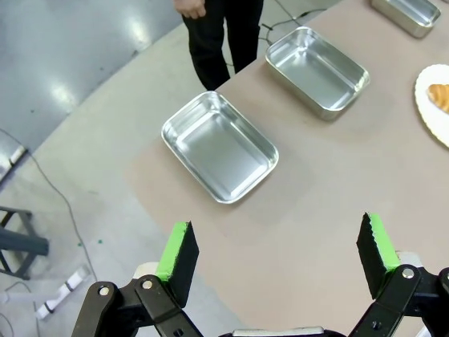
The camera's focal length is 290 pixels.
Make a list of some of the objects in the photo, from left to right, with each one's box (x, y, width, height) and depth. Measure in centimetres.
1. dark gray stool: [0, 206, 49, 74]; 121.4 cm
2. rectangular metal tray: [161, 91, 117, 113]; 52.4 cm
3. rectangular metal tray: [266, 26, 104, 94]; 57.3 cm

